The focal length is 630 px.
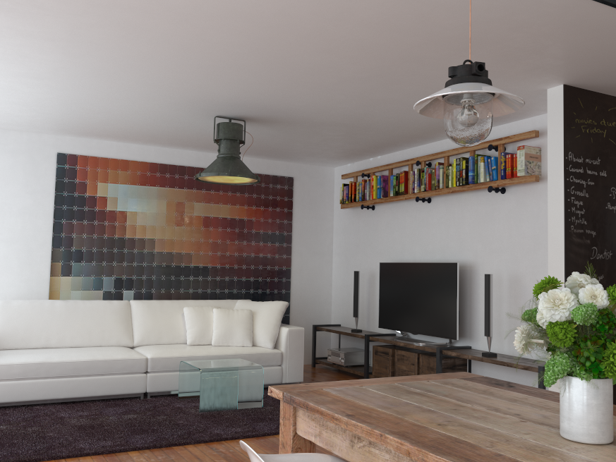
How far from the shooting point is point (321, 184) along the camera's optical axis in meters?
8.01

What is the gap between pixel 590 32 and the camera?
3418 mm

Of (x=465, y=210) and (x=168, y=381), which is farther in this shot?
(x=465, y=210)

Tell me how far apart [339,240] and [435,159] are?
6.93 feet

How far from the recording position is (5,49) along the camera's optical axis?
392cm

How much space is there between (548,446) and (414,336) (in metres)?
4.98

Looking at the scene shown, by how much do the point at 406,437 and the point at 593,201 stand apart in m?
3.40

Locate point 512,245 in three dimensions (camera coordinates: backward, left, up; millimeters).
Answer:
(-5406, -1765, -127)

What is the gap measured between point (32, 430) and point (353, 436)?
3221mm

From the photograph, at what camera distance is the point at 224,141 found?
547cm

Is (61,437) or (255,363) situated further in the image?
(255,363)

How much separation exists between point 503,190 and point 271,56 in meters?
2.62

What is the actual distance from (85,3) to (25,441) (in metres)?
2.74

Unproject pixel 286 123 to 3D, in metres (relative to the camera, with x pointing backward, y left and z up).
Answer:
(-5.72, 0.20, 0.99)

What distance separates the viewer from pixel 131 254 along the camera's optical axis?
6816mm

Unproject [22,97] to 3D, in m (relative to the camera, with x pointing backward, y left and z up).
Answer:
(-5.06, 2.32, 1.08)

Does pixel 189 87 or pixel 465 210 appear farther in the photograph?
pixel 465 210

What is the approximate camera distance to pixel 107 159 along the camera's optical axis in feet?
22.1

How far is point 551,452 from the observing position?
60.8 inches

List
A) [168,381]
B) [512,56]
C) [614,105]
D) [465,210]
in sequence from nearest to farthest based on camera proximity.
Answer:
[512,56]
[614,105]
[168,381]
[465,210]

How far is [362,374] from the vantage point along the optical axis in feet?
22.0

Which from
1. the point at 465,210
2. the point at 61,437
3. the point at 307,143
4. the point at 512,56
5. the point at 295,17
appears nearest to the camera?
the point at 295,17

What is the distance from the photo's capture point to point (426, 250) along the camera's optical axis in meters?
6.41
